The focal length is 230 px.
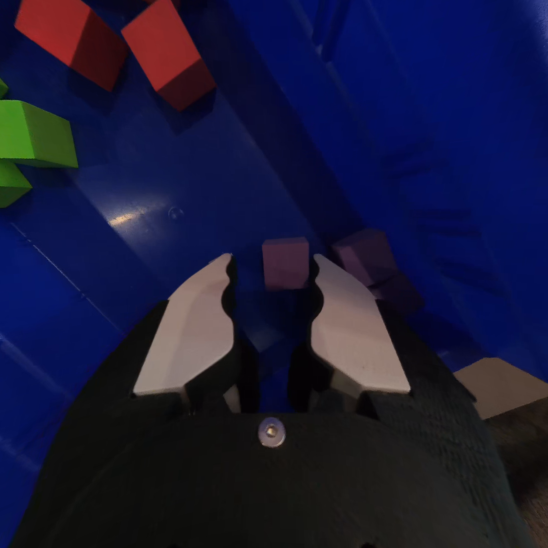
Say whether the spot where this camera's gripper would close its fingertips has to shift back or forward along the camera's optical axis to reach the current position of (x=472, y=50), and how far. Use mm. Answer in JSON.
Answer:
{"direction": "back", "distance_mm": 100}

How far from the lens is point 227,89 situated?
0.12 metres

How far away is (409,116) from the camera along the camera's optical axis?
6.4 cm

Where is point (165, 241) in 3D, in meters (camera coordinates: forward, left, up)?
(0.150, 0.071, 0.021)

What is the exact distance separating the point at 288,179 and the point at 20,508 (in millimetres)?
196

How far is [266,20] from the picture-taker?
9.3cm

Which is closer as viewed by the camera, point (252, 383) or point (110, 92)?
point (110, 92)

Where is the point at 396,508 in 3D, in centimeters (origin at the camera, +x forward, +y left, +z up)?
(4.0, -2.1, -4.0)

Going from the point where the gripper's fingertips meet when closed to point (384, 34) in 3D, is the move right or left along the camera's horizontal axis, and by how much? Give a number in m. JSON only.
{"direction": "right", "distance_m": 0.027}

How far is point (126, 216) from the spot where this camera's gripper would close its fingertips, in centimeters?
9.7

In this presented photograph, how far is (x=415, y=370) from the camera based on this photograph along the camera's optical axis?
0.216ft

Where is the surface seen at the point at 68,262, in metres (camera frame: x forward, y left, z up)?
(0.156, 0.140, 0.008)

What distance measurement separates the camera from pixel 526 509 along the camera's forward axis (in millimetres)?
211

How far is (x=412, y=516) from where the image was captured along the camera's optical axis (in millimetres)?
39

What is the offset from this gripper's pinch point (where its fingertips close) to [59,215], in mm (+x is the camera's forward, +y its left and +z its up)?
(3, 136, 28)

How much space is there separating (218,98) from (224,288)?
10.6cm

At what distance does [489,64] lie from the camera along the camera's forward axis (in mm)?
42

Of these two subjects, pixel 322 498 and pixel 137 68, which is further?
pixel 137 68

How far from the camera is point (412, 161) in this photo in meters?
0.07

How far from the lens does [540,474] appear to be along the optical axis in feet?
0.70

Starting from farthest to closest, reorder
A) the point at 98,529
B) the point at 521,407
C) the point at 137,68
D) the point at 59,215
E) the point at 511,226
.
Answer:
the point at 521,407 > the point at 59,215 > the point at 137,68 > the point at 511,226 > the point at 98,529

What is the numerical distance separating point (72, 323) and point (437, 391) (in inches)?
7.57

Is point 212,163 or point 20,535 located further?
point 212,163

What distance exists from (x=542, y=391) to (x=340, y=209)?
8.26 inches

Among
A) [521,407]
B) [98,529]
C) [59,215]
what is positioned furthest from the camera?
[521,407]

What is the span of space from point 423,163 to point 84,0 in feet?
0.58
